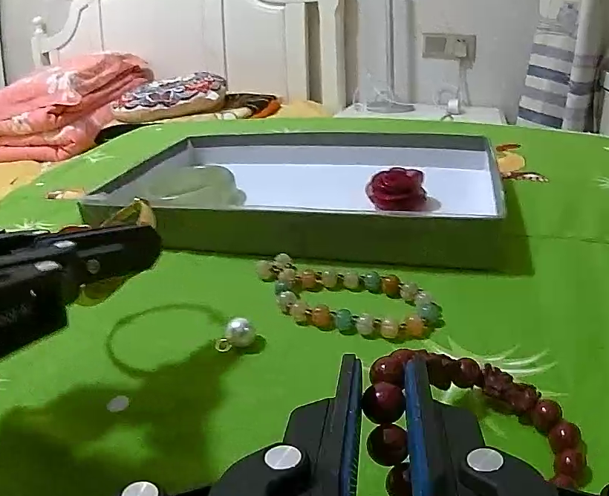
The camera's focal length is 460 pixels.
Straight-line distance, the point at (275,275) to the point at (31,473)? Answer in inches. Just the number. 6.5
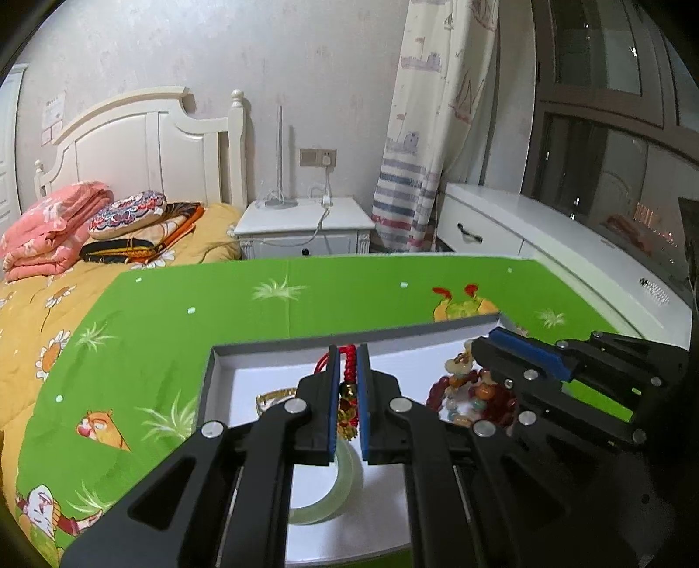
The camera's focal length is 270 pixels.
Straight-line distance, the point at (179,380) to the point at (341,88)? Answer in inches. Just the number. 51.6
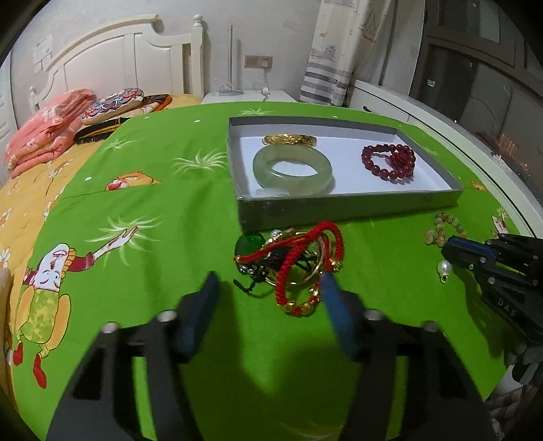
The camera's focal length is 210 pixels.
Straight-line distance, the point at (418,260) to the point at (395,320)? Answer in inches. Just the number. 2.6
